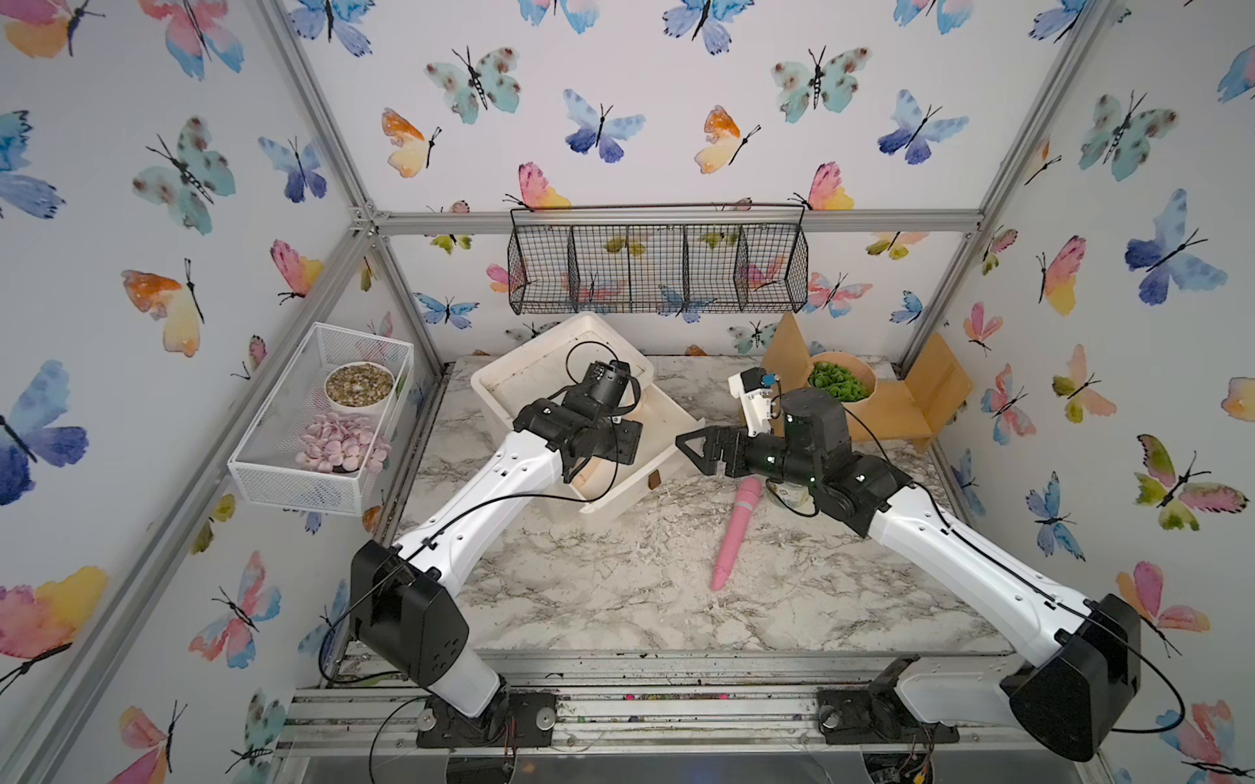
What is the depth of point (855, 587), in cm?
88.8
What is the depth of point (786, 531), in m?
0.957
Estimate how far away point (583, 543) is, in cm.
93.9
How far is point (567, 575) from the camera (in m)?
0.901
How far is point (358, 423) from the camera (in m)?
0.672
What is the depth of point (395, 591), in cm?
48.4
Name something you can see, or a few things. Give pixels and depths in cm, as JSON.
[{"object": "pink toy microphone", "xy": [750, 489], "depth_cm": 96.2}, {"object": "pink flower petals pile", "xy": [353, 446], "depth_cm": 64.5}, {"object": "wooden shelf stand", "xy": [903, 404], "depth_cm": 106.5}, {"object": "peach pot green plant", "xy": [846, 374], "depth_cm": 94.1}, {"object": "white bowl of seeds", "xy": [363, 387], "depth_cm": 73.5}]
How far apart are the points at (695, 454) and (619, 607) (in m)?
0.356
